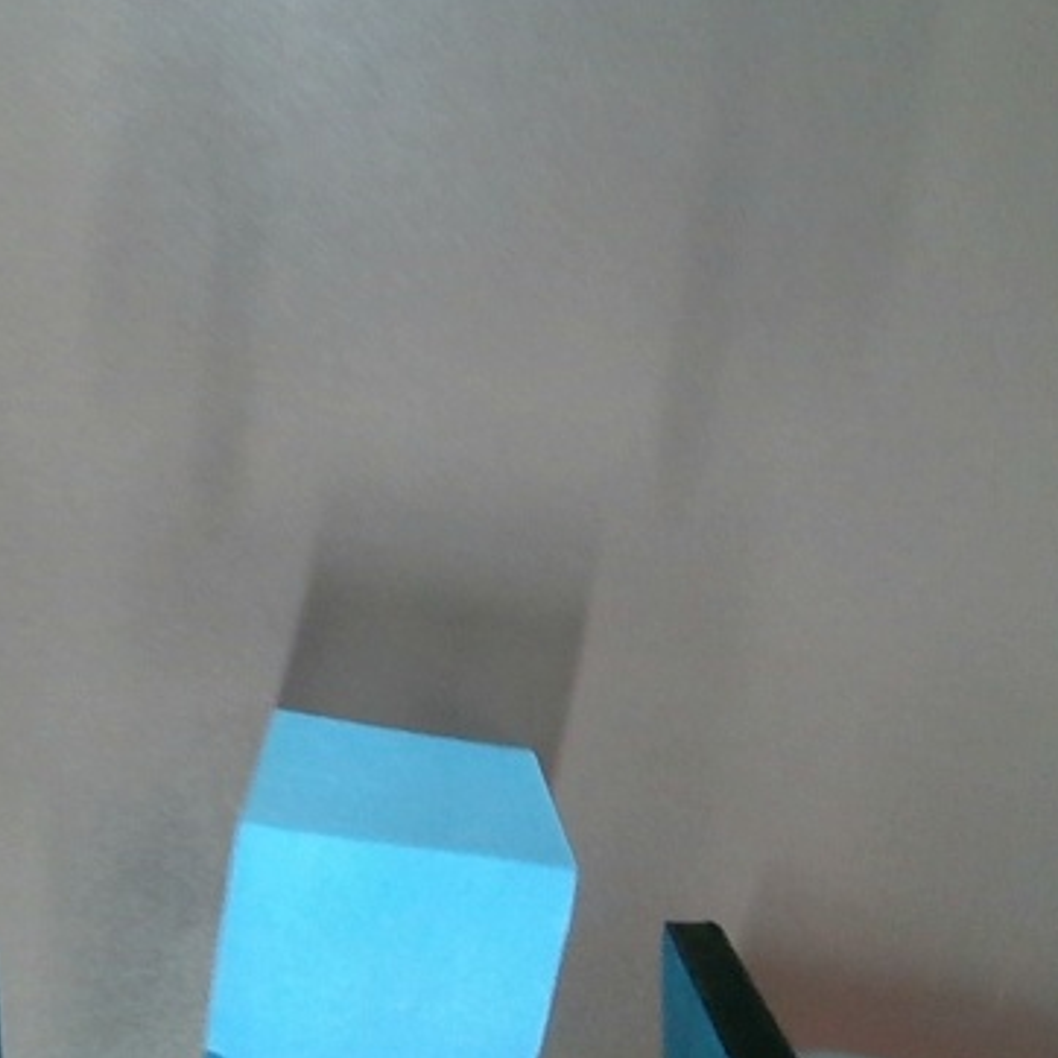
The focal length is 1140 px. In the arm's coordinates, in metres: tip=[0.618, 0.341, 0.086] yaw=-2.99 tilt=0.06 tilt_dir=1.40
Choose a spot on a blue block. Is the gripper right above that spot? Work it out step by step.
Blue block: at (401, 869)
Spot straight below the gripper: (343, 851)
Error right in the image ~ 0.010 m
Error up in the image ~ -0.003 m
Image right, in the arm's axes = (cos(yaw), sin(yaw)) = (cos(-2.99), sin(-2.99)) = (-0.989, -0.151)
Image up, in the arm's axes = (-sin(yaw), cos(yaw)) = (0.151, -0.989)
Move = error right * image right + error up * image up = 0.010 * (-0.989, -0.151) + (-0.003) * (0.151, -0.989) = (-0.010, 0.001) m
New position = tip + move = (0.618, 0.341) + (-0.010, 0.001) = (0.608, 0.342) m
Distance to move = sqrt((-0.010)**2 + 0.001**2) = 0.010 m
Lined up (within 0.02 m)? 0.010 < 0.02, so yes
